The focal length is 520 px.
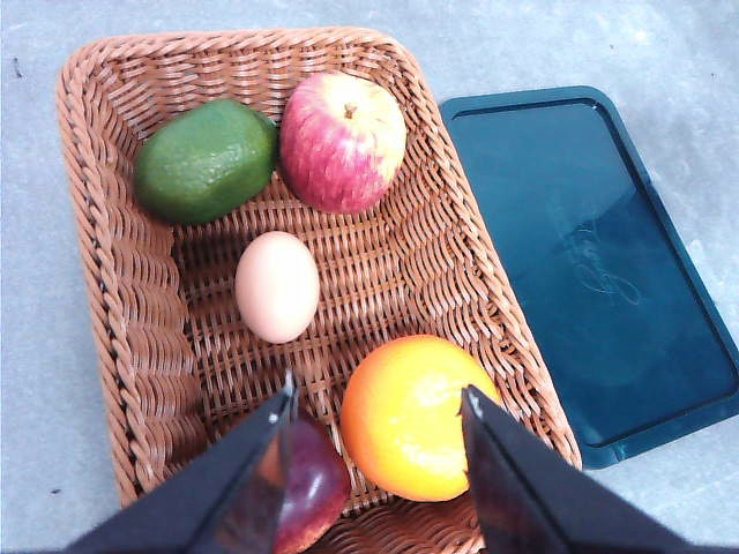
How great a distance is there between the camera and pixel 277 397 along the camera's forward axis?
4.70 inches

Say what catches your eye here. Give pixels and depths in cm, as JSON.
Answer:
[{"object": "wicker basket", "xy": [111, 289], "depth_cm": 22.7}, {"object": "egg", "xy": [277, 286], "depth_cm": 26.1}, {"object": "red apple", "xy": [342, 141], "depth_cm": 26.9}, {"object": "dark red fruit", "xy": [301, 484], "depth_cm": 21.3}, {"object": "green fruit", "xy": [206, 158], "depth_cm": 26.4}]

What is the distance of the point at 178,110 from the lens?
0.31 meters

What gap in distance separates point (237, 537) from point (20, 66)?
358 mm

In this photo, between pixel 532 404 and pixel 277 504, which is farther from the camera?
pixel 532 404

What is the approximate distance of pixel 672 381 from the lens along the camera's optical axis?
35.5cm

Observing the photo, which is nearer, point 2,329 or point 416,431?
point 416,431

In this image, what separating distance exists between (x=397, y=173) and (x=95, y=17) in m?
0.24

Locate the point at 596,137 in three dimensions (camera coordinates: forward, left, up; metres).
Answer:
(0.423, -0.170, 0.111)

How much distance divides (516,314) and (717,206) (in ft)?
0.88

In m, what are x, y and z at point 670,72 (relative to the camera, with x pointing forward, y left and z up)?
(0.484, -0.262, 0.187)

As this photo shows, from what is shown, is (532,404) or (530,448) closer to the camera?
(530,448)

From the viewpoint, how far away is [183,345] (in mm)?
271

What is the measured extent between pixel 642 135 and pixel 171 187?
0.38 meters

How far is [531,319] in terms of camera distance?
1.139ft

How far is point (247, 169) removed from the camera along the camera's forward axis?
279 millimetres

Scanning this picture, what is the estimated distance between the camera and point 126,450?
0.682 ft

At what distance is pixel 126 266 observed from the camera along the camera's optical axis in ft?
0.81
